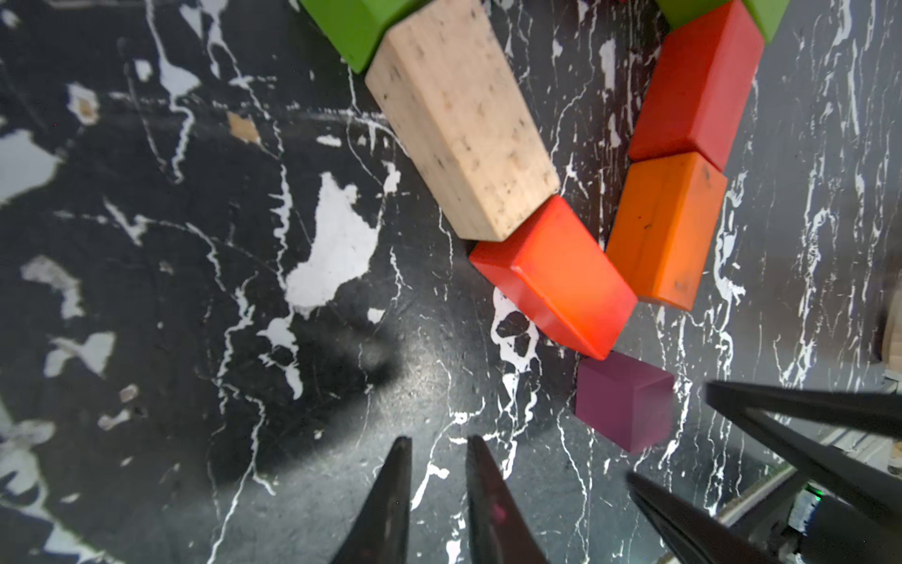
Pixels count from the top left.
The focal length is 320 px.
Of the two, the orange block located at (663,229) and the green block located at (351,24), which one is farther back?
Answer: the orange block
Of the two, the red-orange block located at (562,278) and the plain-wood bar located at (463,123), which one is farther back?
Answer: the red-orange block
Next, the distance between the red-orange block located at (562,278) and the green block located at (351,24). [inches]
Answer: 3.6 in
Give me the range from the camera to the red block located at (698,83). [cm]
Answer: 13.0 cm
